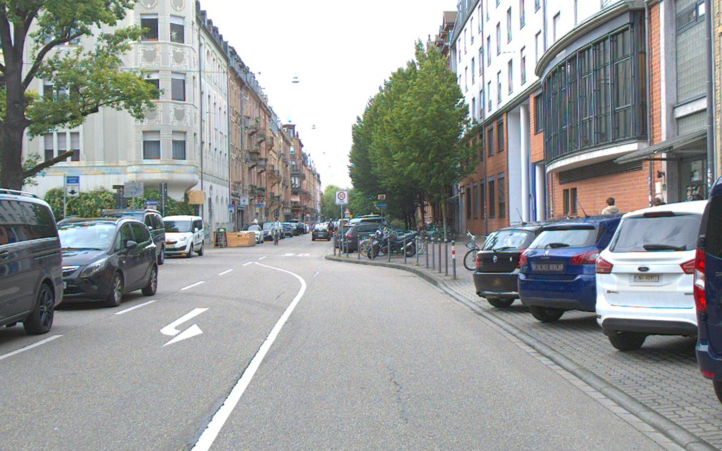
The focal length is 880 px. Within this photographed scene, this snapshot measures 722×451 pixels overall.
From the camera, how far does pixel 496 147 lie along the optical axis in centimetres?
5358

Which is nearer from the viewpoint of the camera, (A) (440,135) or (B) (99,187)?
(A) (440,135)

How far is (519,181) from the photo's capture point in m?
50.3

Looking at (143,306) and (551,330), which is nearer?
(551,330)

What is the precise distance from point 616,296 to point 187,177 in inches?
1977

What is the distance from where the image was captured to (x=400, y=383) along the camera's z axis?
8.27 m

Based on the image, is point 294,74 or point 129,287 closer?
point 129,287

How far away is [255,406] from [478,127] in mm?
53597

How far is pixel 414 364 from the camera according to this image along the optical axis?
9.46 m

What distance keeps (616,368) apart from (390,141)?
1740 inches

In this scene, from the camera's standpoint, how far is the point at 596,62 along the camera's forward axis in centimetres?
2896

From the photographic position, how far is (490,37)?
180 ft

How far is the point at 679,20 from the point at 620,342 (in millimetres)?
17731

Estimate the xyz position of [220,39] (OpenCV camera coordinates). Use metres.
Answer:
(-12.51, -15.83, 78.40)

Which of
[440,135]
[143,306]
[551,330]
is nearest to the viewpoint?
[551,330]

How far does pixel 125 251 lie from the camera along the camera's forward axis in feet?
56.1

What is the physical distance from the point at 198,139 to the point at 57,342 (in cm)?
5435

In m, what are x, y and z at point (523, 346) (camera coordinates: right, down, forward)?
(1.98, 1.41, 10.65)

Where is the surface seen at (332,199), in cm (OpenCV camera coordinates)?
(-136, -122, 4237)

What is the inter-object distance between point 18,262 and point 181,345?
7.80 feet

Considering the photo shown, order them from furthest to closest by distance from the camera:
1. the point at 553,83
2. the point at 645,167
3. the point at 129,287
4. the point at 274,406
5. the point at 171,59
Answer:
the point at 171,59 → the point at 553,83 → the point at 645,167 → the point at 129,287 → the point at 274,406

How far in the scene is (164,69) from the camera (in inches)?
2218

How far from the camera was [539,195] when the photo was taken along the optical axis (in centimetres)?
4305
